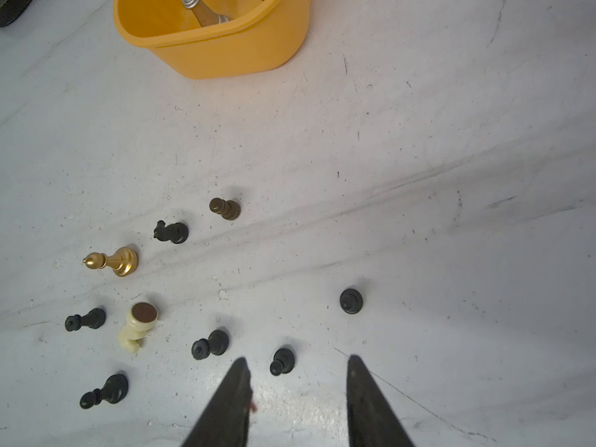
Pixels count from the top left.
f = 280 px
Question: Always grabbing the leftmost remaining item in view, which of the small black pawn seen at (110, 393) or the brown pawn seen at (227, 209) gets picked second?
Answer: the brown pawn

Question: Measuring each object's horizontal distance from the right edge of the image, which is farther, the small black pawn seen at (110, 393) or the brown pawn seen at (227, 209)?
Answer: the small black pawn

